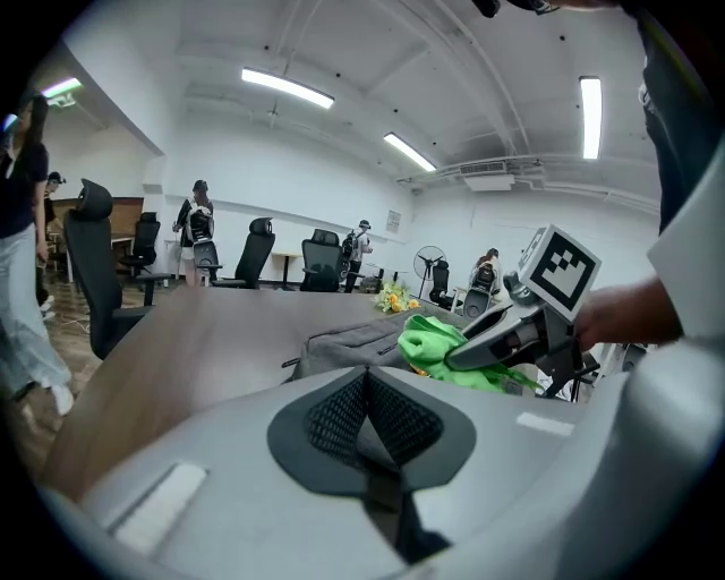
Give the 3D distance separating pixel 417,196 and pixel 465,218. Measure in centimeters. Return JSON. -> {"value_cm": 168.3}
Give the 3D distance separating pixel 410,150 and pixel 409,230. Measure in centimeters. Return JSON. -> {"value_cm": 264.3}
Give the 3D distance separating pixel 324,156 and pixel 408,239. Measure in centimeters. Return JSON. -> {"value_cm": 309.0}
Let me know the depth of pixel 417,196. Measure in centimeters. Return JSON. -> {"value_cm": 458.0}
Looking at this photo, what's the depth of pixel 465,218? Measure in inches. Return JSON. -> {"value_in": 138.7}
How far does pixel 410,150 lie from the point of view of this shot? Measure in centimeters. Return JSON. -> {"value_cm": 229.6}
